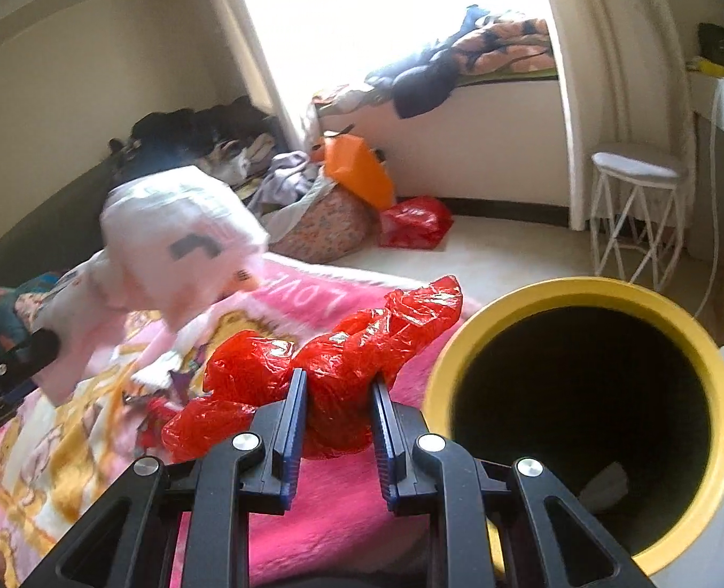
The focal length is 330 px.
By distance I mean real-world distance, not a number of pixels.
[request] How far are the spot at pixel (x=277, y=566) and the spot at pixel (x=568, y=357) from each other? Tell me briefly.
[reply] Straight line: 31.9 cm.
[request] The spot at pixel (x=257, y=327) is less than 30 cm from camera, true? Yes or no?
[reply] no
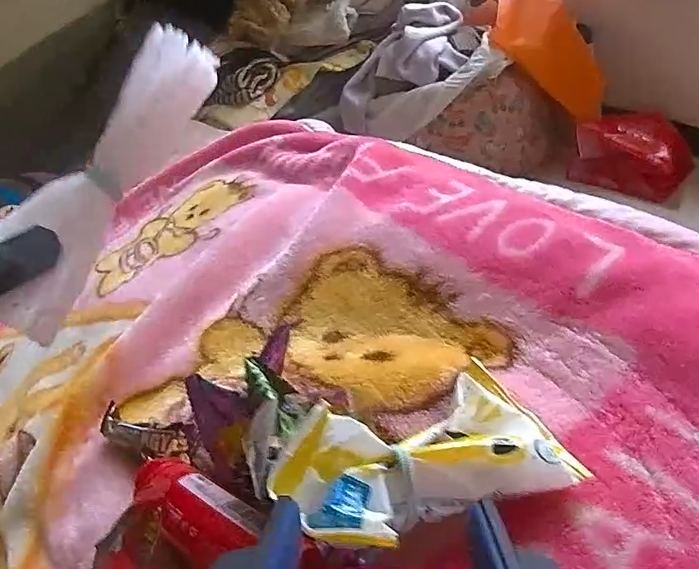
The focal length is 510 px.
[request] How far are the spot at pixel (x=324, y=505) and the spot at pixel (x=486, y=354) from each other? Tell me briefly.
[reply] Straight line: 13.0 cm.
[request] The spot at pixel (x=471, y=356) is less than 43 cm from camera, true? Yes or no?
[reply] yes
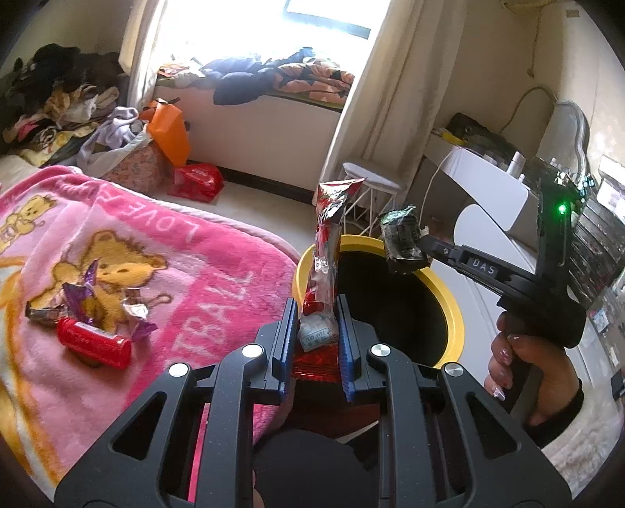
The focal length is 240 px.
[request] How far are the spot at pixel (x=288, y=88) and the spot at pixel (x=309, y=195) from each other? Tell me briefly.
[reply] Straight line: 71.4 cm.
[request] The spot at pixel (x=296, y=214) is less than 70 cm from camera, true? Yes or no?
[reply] no
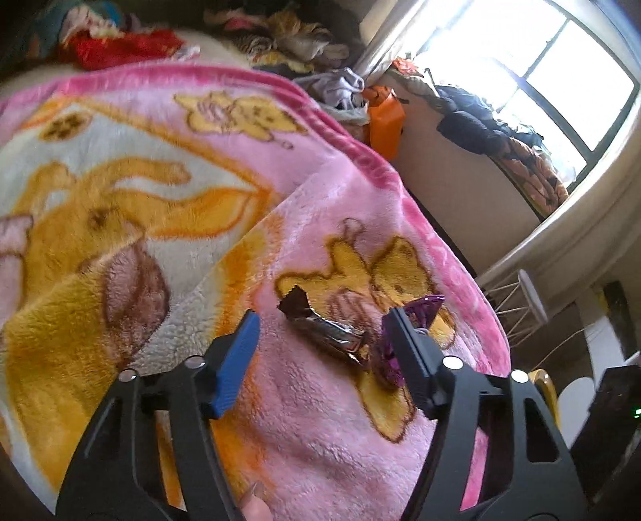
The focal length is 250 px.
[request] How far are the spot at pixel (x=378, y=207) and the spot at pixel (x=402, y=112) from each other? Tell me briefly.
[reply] Straight line: 122.4 cm.
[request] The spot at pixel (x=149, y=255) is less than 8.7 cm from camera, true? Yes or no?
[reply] no
